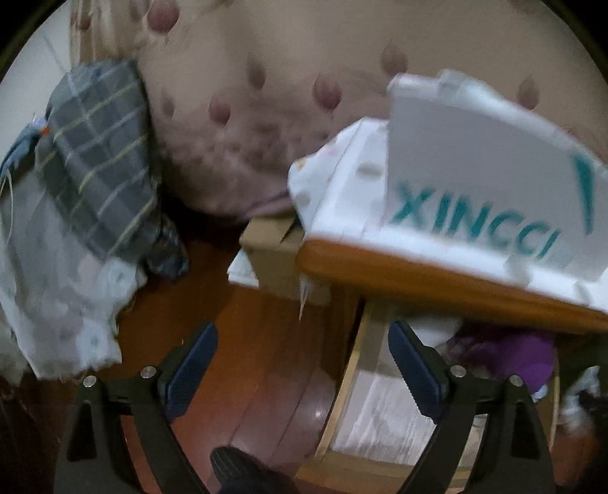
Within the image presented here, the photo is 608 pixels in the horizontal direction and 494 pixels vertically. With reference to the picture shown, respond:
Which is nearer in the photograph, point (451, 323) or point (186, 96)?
point (451, 323)

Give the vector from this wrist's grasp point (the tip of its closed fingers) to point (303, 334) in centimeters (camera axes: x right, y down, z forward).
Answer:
(0.1, 18.0, 50.7)

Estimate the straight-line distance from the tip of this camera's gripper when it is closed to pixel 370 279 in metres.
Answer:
0.068

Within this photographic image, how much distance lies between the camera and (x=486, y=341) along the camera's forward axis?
0.254 meters

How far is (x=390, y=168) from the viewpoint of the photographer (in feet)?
0.494

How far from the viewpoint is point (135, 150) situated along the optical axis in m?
0.587

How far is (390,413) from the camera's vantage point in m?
0.262

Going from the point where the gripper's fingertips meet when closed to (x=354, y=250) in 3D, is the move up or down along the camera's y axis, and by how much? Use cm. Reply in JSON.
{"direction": "up", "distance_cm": 4.1}

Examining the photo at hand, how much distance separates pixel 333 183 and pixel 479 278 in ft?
0.565

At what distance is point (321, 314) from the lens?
26.67 inches

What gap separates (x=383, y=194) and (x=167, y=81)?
2.013 ft

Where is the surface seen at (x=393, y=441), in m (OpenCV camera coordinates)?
(0.124, 0.252, 0.232)

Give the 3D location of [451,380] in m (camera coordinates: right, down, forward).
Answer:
(0.052, 0.043, 0.062)

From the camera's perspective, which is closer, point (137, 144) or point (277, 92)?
point (277, 92)

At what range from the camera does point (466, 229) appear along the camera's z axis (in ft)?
0.508

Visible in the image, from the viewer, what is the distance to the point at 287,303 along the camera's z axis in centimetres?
71.6

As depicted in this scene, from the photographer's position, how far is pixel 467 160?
11.7cm

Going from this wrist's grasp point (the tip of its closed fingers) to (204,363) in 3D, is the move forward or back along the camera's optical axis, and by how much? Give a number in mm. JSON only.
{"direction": "back", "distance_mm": 41}

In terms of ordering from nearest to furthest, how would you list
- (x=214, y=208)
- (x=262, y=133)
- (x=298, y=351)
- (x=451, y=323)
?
(x=451, y=323), (x=262, y=133), (x=298, y=351), (x=214, y=208)

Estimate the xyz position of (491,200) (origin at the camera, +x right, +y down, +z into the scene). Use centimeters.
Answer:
(13.8, -4.2, 12.7)

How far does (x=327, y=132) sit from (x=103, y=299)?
910mm

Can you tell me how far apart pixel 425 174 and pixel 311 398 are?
0.553 m

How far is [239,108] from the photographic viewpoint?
0.472m

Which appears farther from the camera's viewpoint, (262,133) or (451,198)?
(262,133)

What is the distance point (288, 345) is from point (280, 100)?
61.6 centimetres

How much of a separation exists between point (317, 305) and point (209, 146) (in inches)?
22.16

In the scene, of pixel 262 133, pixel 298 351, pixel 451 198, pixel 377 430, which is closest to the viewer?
pixel 451 198
